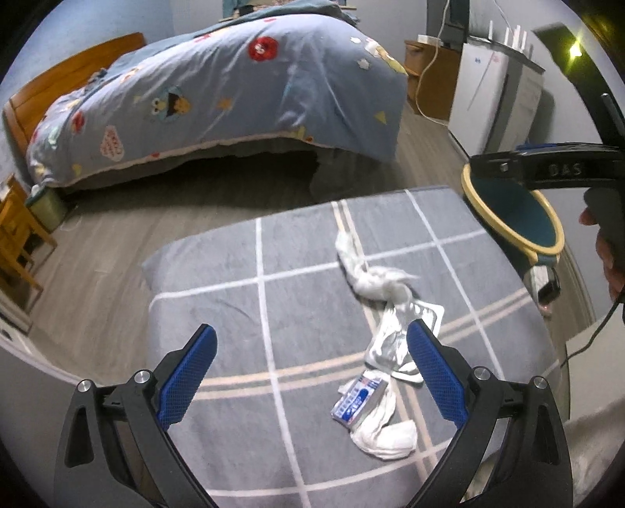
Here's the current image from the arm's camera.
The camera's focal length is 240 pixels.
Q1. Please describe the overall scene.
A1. The scene is a bedroom with a wooden floor, viewed from above a surface covered in grey plaid fabric. Crumpled white items and a small blue and white packet lie on the fabric, with the two blue-padded jaws of a gripper in the foreground. A bed with a patterned blue cover, a white cabinet-like appliance and a bin with a yellow rim are visible beyond it.

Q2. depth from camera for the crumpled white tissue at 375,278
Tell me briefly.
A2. 253 mm from the camera.

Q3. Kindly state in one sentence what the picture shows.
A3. The picture shows a gripper with blue pads facing crumpled white items and a small packet on grey plaid fabric in a bedroom.

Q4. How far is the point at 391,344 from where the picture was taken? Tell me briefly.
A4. The depth is 226 mm.

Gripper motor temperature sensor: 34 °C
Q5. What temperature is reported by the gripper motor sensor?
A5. The gripper motor sensor reports a temperature of 34 °C.

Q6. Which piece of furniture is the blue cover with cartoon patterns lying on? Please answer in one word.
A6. Bed

